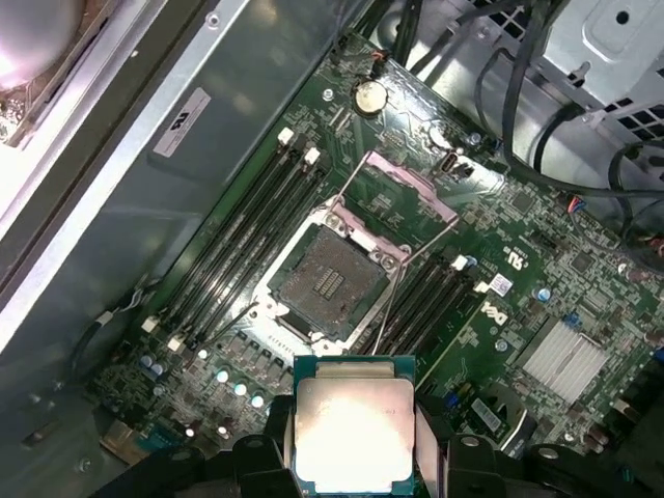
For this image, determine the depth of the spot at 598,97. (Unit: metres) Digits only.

0.191

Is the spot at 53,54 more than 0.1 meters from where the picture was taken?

Yes

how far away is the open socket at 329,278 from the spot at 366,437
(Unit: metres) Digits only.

0.138

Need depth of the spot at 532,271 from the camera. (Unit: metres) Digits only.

0.280

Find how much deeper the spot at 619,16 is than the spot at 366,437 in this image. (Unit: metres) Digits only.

0.041

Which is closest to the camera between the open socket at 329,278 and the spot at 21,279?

spot at 21,279

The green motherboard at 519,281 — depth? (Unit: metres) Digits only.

0.280

